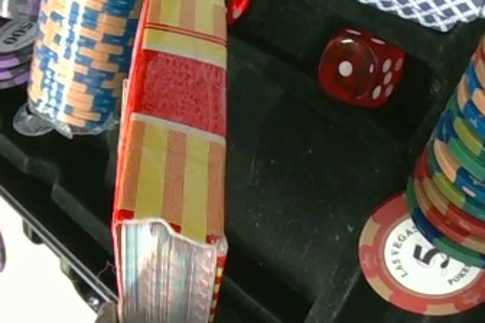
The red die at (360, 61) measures 2.2 cm across.
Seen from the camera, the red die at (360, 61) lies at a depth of 17.0 cm.
